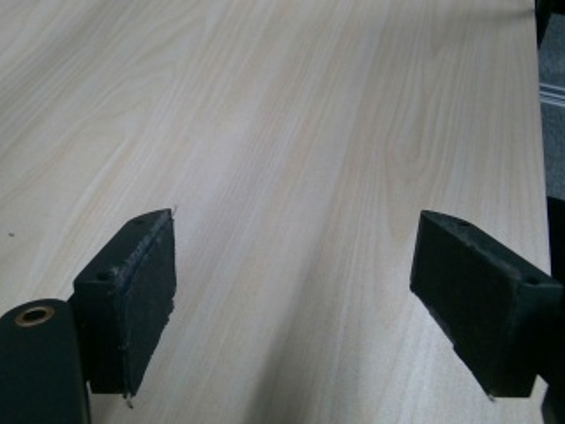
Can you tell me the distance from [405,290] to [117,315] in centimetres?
13.8

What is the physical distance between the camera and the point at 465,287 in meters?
0.09

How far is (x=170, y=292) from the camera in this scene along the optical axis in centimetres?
10.3

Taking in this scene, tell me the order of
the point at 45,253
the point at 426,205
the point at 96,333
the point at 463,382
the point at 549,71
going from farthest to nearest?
the point at 549,71 > the point at 426,205 > the point at 45,253 > the point at 463,382 > the point at 96,333

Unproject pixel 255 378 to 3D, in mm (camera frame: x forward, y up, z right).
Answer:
(152, -67, -11)

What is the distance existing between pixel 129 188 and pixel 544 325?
7.26 inches

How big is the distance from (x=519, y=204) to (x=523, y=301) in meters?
0.16

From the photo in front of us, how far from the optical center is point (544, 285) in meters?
0.07

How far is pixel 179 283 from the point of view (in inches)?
6.78

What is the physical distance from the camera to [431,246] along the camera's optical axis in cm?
10.0

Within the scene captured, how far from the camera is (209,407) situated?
0.478 feet

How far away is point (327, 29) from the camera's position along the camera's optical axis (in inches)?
11.13

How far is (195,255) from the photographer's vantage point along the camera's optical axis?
0.18m

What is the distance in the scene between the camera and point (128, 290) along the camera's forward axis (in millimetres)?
71

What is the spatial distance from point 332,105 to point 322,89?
0.051 ft

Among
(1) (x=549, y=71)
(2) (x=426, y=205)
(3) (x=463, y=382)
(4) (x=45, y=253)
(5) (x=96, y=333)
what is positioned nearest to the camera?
(5) (x=96, y=333)

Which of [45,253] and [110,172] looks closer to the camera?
[45,253]

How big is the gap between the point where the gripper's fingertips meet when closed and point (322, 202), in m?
0.09

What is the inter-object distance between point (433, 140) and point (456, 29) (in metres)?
0.12

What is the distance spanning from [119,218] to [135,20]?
178mm

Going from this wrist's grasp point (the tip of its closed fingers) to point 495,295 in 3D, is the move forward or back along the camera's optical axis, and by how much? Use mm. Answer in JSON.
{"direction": "back", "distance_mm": 37}

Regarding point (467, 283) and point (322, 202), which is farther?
point (322, 202)

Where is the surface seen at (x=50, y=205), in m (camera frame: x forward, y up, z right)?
(0.191, 0.003, -0.120)

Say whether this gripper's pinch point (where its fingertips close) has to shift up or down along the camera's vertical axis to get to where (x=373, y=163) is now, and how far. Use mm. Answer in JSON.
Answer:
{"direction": "up", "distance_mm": 34}

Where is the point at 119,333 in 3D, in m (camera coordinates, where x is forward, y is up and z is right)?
(0.070, -0.023, -0.031)

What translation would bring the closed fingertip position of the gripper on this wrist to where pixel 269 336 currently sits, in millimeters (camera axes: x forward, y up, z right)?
(48, -45, -9)
